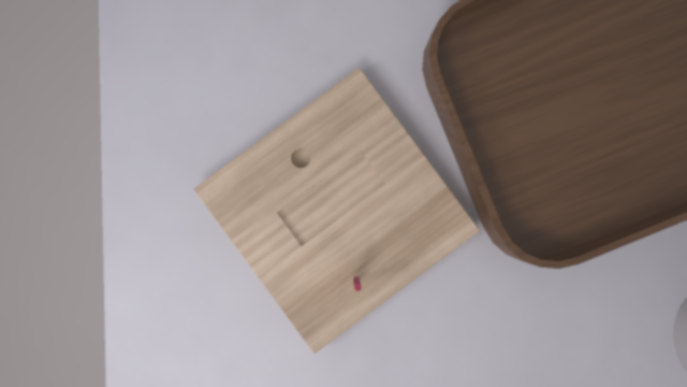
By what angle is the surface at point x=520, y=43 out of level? about 0 degrees
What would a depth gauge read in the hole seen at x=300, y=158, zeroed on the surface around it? about 0.7 cm
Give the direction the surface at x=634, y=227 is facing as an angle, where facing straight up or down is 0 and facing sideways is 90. about 87 degrees
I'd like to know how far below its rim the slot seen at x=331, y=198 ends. about 0.3 cm
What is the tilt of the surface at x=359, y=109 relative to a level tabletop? about 0 degrees
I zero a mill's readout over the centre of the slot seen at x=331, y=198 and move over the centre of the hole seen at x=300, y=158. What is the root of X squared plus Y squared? about 3.4 cm
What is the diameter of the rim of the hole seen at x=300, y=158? about 1.3 cm
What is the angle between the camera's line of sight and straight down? about 1 degree
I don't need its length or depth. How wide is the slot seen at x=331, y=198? about 2.8 cm
